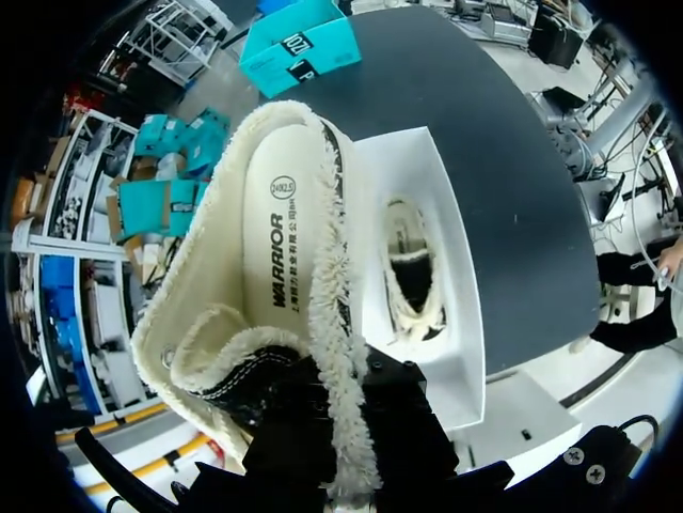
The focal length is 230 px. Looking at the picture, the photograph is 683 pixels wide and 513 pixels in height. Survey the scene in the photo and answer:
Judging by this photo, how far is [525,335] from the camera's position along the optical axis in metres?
0.296

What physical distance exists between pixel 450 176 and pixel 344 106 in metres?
0.289

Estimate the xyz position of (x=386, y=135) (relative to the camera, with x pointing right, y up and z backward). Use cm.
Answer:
(4.8, 15.9, -24.6)

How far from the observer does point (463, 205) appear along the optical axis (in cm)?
34.6

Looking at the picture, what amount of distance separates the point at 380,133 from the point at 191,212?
125.1cm

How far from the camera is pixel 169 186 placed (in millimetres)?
963

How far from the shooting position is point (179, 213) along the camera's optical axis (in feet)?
3.395

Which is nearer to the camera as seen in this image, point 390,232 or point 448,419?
point 448,419

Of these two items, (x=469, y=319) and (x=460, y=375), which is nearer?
(x=469, y=319)

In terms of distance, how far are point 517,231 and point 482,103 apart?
0.295 metres

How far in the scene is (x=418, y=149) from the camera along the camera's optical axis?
0.282m

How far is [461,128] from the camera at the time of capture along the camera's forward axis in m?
0.350

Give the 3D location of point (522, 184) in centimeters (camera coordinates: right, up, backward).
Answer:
(32.8, 14.8, -31.2)

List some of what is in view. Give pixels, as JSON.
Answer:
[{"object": "cream shoe", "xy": [266, 278]}, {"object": "white shoebox", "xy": [470, 321]}, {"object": "pale insole", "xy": [279, 245]}]

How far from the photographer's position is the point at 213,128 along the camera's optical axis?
4.486 ft

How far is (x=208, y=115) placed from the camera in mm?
1305

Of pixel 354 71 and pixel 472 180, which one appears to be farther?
pixel 354 71

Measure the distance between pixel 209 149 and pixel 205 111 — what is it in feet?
1.295
